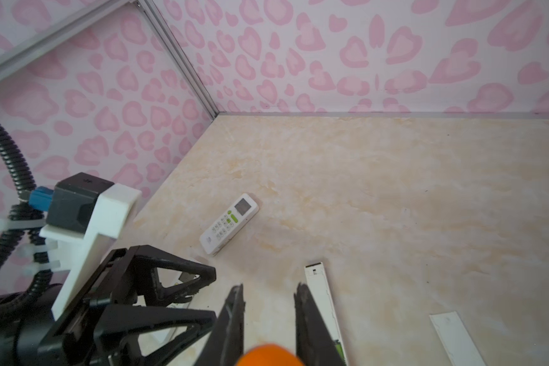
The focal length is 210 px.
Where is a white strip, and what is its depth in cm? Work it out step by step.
Location: (463, 354)
Opposite edges: (444, 347), (468, 334)
Span in pixels = sqrt((468 - 444)^2 + (347 - 334)^2) = 27 px
True span: about 3.0 cm
Depth = focal length * true span / span in pixels = 210 * 3.0 / 27 = 23.3 cm
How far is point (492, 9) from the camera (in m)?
0.314
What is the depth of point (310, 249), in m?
0.367
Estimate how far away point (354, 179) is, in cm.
41.5
